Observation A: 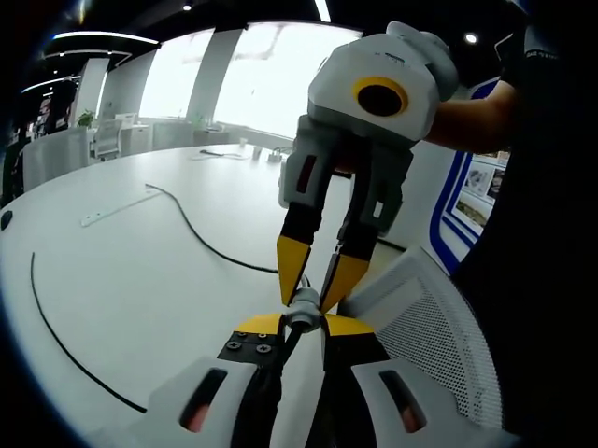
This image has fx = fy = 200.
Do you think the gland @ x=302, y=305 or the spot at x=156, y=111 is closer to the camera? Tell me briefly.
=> The gland @ x=302, y=305 is nearer the lens.
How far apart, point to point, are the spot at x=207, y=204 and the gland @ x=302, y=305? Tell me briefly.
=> Somewhere around 513 millimeters.
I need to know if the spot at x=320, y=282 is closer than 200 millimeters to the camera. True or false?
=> false
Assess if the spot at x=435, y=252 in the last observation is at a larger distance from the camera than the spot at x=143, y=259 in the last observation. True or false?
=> true
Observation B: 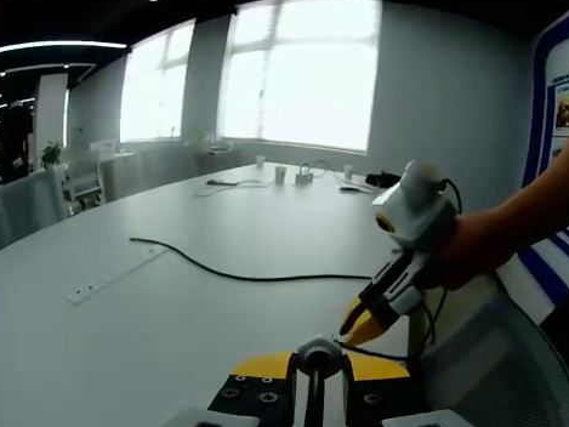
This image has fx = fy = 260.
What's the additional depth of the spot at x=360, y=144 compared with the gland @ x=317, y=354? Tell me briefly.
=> Roughly 2308 millimeters.
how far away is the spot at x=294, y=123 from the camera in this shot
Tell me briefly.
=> About 2685 millimeters.
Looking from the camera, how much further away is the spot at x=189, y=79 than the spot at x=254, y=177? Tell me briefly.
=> Something like 1541 millimeters.
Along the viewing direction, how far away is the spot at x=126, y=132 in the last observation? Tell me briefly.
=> That's 4060 millimeters.
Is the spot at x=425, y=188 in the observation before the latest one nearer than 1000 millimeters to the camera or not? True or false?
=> false
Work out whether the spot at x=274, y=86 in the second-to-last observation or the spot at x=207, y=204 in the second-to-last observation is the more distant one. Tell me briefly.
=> The spot at x=274, y=86 in the second-to-last observation.
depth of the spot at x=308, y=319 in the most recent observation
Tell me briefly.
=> Its depth is about 409 millimeters.
